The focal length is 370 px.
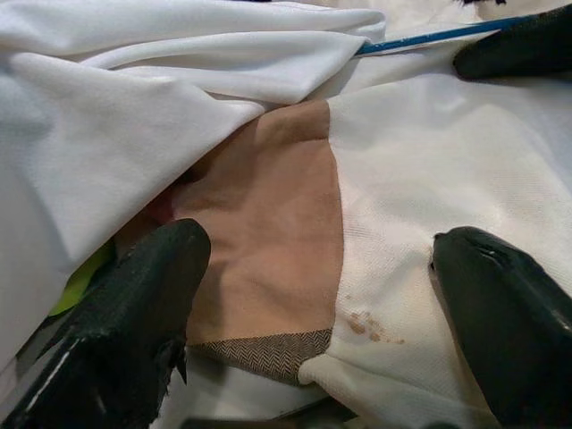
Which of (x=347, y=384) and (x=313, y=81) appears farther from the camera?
(x=313, y=81)

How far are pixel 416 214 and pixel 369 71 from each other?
79 mm

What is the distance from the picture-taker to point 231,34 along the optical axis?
134mm

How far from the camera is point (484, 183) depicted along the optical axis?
0.12 metres

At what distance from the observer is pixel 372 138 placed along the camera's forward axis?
12.9cm

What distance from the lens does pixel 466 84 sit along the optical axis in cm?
15.5

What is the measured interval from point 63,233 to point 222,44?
0.08 meters

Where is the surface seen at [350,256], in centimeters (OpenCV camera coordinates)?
(1.8, 1.3, 11.2)

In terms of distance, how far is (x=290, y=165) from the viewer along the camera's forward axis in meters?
0.14

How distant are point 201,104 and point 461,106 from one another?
104 millimetres

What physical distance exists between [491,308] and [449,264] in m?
0.02

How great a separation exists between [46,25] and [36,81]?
0.069ft

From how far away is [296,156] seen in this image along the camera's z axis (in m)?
0.14

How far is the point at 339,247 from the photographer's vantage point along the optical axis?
0.389 ft

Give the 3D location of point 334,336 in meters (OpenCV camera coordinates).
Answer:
(0.012, 0.034, 0.098)

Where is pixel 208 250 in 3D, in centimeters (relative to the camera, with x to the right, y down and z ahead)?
(-2.3, 1.0, 9.8)

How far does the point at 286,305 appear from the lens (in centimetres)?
11.1

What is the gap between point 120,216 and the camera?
105 mm

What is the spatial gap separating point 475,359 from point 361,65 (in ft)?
0.42

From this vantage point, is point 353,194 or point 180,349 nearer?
point 180,349
